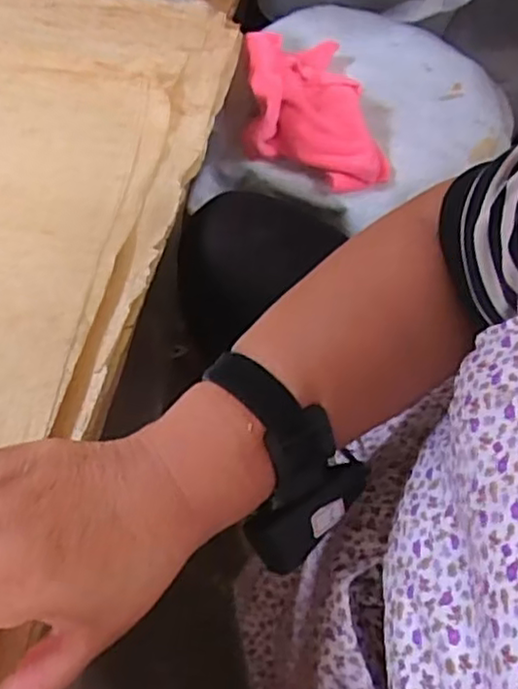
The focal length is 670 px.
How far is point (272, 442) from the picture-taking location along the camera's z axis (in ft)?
1.116

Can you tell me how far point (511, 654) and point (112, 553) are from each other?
0.534 feet

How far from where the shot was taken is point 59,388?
0.409m

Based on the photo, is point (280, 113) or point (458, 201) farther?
point (280, 113)

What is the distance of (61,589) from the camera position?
0.289m

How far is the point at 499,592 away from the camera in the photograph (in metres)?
0.262

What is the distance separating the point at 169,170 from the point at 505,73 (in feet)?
1.582

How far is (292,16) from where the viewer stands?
766 mm

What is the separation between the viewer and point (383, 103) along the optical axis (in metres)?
0.717

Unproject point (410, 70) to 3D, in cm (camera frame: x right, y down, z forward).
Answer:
(16.9, -30.7, 72.7)

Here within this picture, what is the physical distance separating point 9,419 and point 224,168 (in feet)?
1.217

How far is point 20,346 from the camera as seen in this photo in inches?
16.45

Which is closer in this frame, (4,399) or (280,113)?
(4,399)

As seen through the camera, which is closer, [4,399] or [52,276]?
[4,399]

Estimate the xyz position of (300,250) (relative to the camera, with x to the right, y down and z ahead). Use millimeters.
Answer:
(31, -70, 495)

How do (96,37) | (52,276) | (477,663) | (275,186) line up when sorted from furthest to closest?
1. (275,186)
2. (96,37)
3. (52,276)
4. (477,663)

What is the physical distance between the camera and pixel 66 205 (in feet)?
1.619

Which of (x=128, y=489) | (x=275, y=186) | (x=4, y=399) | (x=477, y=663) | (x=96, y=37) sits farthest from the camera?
(x=275, y=186)

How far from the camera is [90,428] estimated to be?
0.409 meters

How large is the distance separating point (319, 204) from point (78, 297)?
29.2 centimetres

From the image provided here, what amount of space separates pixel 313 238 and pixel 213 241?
0.076 m

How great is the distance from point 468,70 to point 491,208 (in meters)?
0.494

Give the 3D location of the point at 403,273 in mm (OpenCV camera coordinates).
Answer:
(76, -38, 350)
